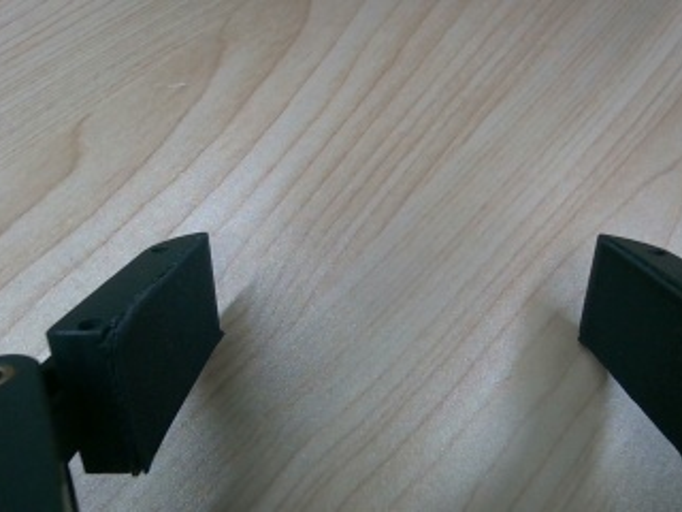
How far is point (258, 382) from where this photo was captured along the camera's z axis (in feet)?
0.33

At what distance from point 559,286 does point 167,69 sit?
4.90 inches

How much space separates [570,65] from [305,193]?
89 millimetres

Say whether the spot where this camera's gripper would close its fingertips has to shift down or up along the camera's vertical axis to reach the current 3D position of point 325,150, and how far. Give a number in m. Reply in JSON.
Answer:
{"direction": "up", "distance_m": 0.030}

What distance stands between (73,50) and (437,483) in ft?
0.51

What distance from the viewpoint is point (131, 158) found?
126 mm

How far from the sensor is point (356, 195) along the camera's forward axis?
117 mm

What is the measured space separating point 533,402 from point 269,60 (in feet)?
0.38

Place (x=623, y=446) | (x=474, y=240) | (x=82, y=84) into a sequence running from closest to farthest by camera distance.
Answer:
(x=623, y=446), (x=474, y=240), (x=82, y=84)

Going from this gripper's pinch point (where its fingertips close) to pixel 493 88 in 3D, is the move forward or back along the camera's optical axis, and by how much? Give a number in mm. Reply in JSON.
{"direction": "forward", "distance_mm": 20}

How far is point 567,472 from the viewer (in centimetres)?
8.8

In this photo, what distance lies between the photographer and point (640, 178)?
0.12 m

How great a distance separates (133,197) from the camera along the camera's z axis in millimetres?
120

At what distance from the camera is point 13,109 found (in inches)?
5.31

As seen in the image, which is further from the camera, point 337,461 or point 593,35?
point 593,35

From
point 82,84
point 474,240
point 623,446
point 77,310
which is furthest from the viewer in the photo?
point 82,84

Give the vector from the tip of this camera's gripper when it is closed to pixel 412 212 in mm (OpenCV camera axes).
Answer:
(2, -13, 4)

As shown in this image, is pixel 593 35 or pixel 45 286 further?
pixel 593 35

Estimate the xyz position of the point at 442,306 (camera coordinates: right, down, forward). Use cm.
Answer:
(2.3, 1.1, 10.4)

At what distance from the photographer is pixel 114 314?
6.4 cm

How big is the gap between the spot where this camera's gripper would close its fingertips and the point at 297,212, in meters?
0.03

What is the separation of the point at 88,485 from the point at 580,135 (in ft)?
0.47

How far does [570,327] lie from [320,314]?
0.184ft

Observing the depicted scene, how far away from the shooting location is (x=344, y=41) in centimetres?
14.1

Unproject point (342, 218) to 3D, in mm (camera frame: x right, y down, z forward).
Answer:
(0, -9, 115)

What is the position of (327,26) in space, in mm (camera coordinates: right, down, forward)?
(-4, -72, 144)

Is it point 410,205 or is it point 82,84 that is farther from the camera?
point 82,84
